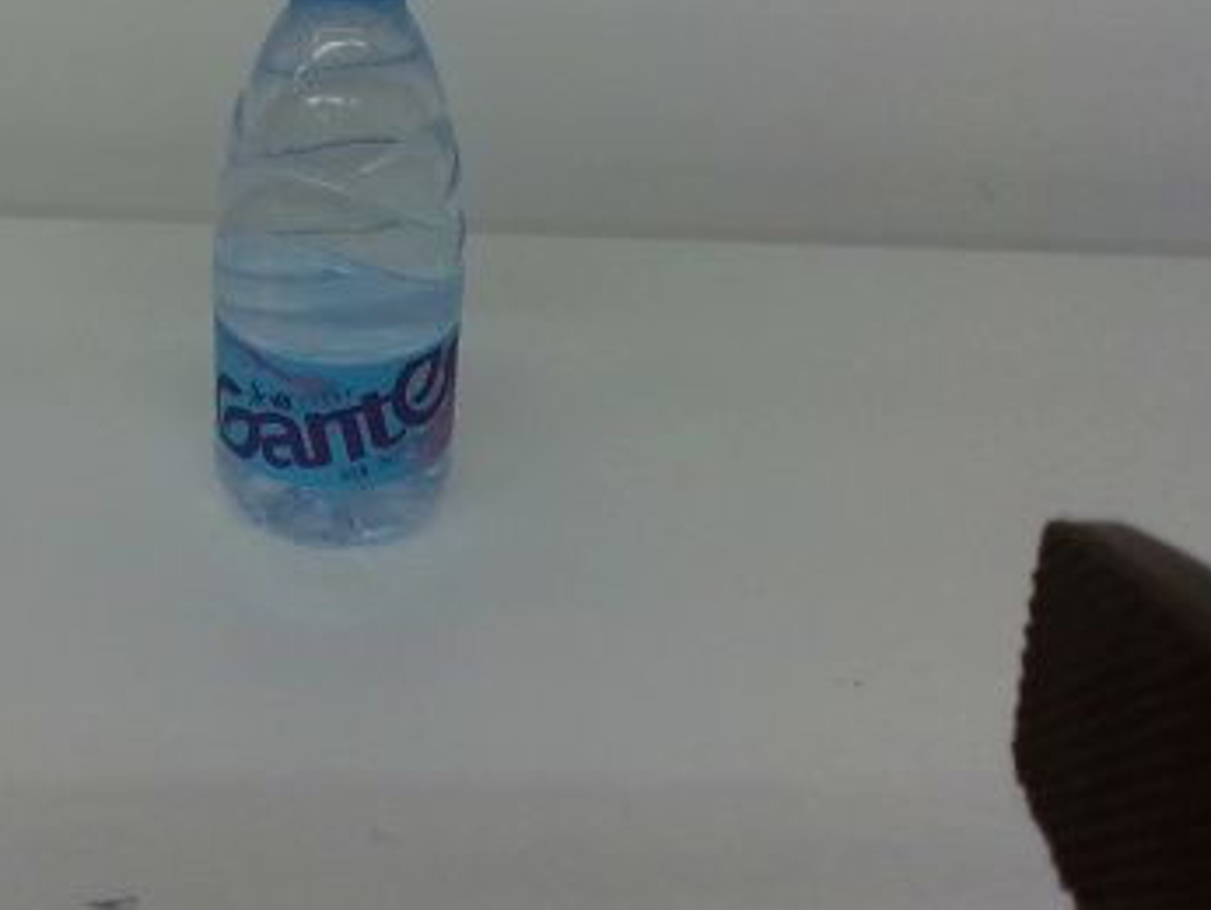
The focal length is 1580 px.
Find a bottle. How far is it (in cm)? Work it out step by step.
Pixel: (344, 222)
Edges: (218, 224), (463, 224)
Size in pixels = 463 − 218 = 245 px
True size ≈ 6.3 cm
Depth = focal length × true size ÷ size in pixels = 1580 × 6.3 ÷ 245 = 40.6 cm
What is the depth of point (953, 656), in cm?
41.9
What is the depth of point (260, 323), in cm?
39.9
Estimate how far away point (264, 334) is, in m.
0.399
